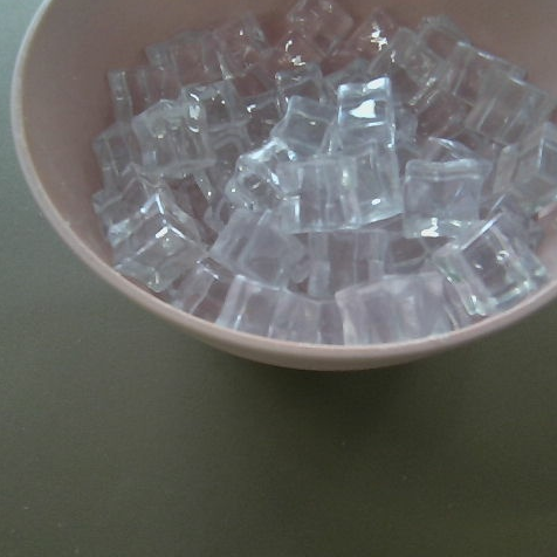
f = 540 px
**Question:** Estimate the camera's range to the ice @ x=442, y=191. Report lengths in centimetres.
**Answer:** 19.3

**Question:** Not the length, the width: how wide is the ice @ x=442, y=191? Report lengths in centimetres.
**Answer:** 2.6

